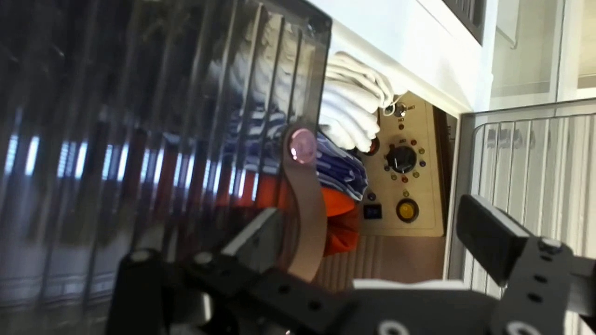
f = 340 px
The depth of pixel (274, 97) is 0.156 m.
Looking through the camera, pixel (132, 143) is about 0.119 m away.
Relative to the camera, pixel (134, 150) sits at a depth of 0.119 m.
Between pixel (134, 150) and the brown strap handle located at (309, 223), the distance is 0.079 m.
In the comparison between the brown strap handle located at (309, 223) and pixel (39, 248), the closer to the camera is pixel (39, 248).
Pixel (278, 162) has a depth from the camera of 0.154 m.
